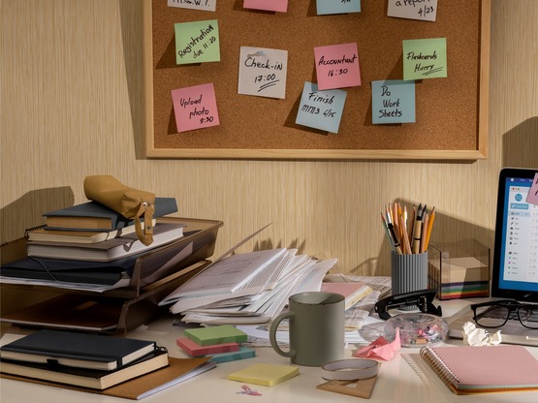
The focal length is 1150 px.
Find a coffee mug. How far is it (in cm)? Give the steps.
Pixel: (312, 328)
Opposite edges: (300, 364), (326, 292)
Span in the image = √((326 - 300)² + (364 - 292)²) = 77 px
True span ≈ 10.8 cm
Distance = focal length · true span / span in the image = 1150 · 10.8 / 77 = 161.3 cm
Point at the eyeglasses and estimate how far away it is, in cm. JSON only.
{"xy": [509, 311], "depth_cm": 177.0}
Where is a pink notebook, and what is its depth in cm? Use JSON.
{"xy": [488, 368], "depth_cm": 155.6}
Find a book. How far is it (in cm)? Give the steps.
Pixel: (106, 246)
Opposite edges: (28, 254), (181, 234)
Span in the image = √((181 - 28)² + (254 - 234)²) = 154 px
True span ≈ 23.2 cm
Distance = focal length · true span / span in the image = 1150 · 23.2 / 154 = 173.2 cm
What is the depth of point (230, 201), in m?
2.064
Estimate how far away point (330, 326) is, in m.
1.605
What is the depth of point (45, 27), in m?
2.021
